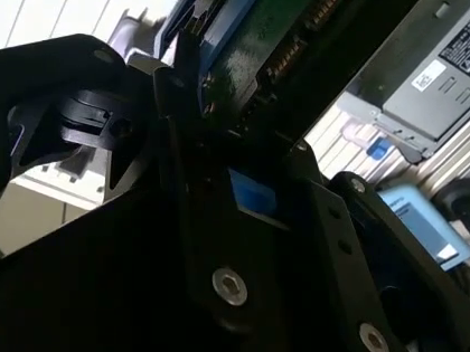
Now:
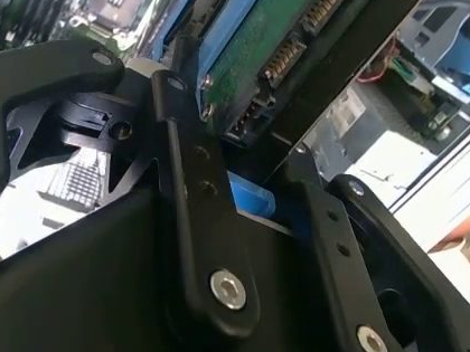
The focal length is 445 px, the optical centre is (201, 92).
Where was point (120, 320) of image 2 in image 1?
on the gripper
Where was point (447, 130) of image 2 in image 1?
out of view
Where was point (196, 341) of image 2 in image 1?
on the gripper
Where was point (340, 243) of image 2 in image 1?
on the gripper
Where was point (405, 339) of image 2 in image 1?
on the gripper
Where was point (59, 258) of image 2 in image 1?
on the gripper
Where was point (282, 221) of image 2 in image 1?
on the gripper
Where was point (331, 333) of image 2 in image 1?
on the gripper
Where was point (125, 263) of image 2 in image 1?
on the gripper
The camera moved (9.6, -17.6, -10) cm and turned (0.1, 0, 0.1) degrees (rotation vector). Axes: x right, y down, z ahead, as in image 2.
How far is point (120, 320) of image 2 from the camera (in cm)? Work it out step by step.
Match in image 1: it moves with the camera, so can't triangulate
Depth by eye: about 6.2 cm
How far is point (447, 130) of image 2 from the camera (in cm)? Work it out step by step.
Match in image 1: out of view, so can't triangulate
Depth by eye: about 40.6 cm
